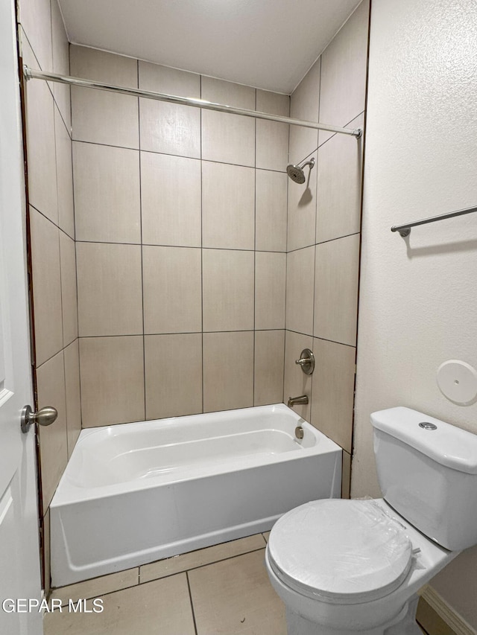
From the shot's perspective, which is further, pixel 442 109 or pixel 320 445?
pixel 320 445

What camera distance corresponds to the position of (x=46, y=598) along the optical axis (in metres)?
1.15

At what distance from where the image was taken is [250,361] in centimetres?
207

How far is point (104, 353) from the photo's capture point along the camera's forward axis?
1761 millimetres

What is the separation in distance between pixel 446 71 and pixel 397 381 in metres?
1.12

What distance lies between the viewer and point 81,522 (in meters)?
1.21

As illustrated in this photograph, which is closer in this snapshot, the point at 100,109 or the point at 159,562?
the point at 159,562

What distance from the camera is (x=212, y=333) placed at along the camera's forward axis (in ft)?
6.44

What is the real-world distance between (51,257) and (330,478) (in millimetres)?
1700

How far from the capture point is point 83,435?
1.70 m

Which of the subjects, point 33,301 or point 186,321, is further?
point 186,321

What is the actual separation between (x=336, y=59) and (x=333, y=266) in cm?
105

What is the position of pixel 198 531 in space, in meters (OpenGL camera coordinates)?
(-0.19, -1.00, -1.38)

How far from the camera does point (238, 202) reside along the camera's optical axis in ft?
6.37

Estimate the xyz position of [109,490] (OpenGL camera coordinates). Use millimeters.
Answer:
(-542, -732, -1253)

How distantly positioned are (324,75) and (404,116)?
28.3 inches

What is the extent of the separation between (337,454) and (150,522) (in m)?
0.96

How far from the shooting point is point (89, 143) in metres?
1.63

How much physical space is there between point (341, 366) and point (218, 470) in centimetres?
79

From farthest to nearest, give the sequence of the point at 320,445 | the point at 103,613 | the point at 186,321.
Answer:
the point at 186,321 > the point at 320,445 > the point at 103,613

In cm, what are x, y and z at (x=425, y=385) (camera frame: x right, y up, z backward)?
(70, -25, -110)

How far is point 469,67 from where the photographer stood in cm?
93

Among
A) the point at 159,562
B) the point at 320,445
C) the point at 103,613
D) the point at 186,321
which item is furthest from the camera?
the point at 186,321
